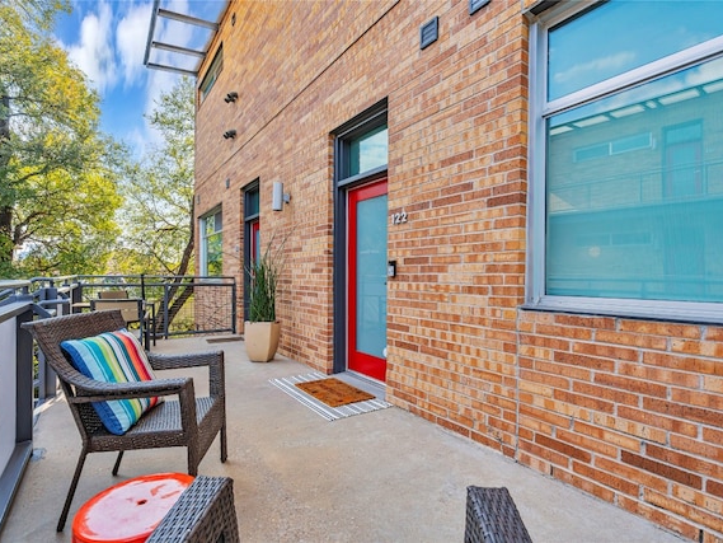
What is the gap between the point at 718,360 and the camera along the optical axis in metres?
1.54

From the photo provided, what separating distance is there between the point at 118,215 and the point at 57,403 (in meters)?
13.7

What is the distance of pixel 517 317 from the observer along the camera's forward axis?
2251mm

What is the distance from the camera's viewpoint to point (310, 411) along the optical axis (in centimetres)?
304

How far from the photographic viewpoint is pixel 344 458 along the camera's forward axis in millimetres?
2277

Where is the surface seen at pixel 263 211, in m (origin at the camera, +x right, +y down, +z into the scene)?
(-1.36, -0.83, 5.68)

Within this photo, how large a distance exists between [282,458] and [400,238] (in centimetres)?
173

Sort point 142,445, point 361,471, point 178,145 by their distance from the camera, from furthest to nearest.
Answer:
point 178,145 > point 361,471 > point 142,445

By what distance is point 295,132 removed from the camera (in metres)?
4.78

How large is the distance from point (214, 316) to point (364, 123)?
5.80 metres

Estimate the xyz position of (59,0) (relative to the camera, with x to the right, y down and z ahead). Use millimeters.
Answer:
(-8664, -7754, 11669)

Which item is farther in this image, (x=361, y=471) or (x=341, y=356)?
(x=341, y=356)

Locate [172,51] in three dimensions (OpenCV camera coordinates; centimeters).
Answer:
(-418, -485, 901)

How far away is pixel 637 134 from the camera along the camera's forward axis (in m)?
1.92

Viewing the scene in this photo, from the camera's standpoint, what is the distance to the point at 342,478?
2.06 metres

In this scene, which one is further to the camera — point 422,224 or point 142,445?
point 422,224

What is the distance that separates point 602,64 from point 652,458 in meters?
1.85

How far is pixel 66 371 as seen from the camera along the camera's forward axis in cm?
165

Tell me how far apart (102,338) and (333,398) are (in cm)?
186

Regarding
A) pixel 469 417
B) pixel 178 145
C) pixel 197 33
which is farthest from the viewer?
pixel 178 145

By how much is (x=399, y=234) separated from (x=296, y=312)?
201 centimetres

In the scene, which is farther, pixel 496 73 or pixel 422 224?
pixel 422 224

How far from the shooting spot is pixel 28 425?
2.31m
